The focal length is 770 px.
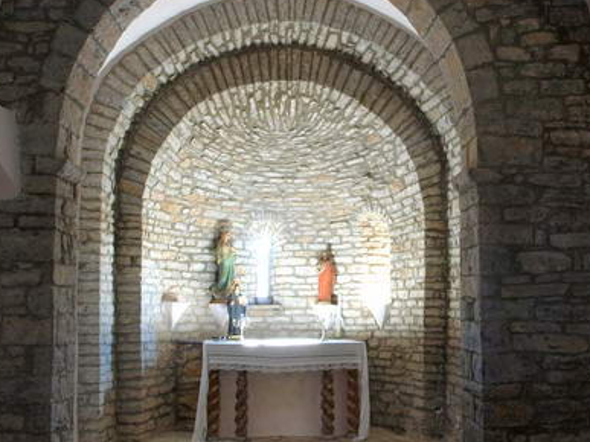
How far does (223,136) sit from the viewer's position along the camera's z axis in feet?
32.5

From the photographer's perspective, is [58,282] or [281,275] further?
[281,275]

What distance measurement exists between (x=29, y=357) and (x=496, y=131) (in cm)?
339

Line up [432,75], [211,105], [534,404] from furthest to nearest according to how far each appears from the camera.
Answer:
[211,105]
[432,75]
[534,404]

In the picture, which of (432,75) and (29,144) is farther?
(432,75)

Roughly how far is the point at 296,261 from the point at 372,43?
3.73m

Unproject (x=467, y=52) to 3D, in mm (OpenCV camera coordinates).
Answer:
(1165, -1138, 5211)

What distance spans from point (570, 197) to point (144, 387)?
5.34 m

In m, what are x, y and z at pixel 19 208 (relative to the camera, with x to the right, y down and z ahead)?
(-1.79, -0.08, 5.07)

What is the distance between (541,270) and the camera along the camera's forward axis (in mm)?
5082

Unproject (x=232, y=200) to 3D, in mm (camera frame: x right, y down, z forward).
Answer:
(-845, -278, 10516)

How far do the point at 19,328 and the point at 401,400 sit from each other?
17.5 feet

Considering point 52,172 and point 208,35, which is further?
point 208,35

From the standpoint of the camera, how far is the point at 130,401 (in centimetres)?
844

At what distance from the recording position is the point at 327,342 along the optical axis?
8.75m

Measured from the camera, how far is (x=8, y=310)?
5020mm

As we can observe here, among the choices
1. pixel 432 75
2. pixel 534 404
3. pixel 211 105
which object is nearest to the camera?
pixel 534 404

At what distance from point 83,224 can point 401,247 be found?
3805mm

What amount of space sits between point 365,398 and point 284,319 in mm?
1998

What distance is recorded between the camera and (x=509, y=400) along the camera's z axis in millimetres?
5021

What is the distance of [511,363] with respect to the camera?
16.5ft

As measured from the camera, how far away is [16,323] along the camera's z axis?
16.4 feet

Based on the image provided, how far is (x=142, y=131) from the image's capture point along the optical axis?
8.74 metres
